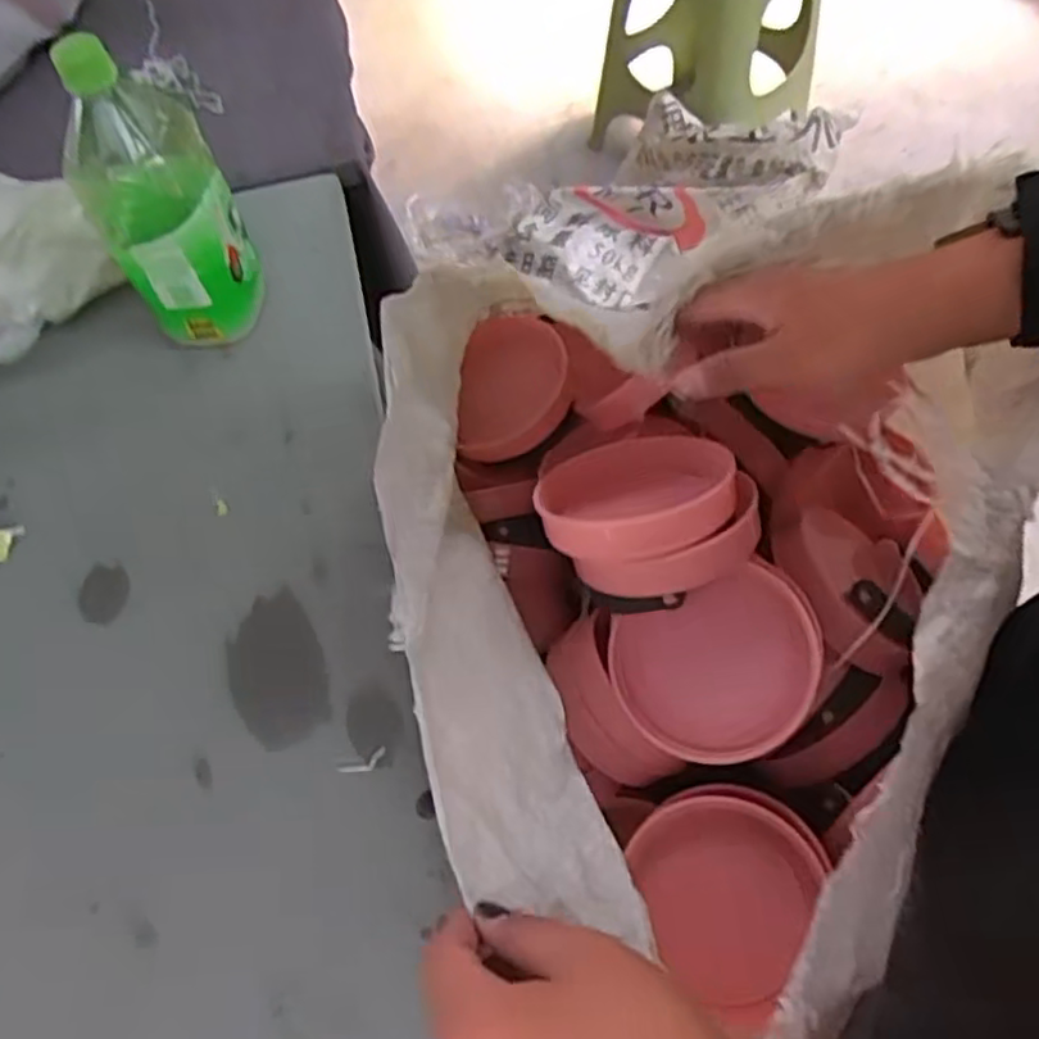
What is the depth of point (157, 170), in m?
0.562
